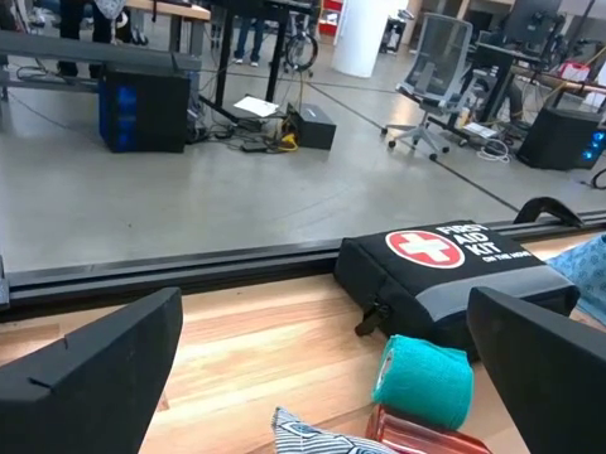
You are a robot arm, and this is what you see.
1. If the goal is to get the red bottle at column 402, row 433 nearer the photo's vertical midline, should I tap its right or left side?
right
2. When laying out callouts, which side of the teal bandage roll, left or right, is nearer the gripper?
left
